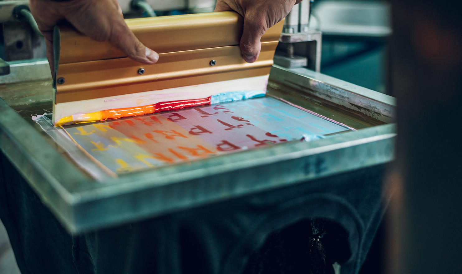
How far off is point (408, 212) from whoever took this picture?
That's 46.3 centimetres.
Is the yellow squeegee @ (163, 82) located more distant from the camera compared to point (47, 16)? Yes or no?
Yes.
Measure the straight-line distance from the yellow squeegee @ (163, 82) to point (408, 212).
I'd say 56.8 centimetres.
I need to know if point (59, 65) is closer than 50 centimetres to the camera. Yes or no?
No.
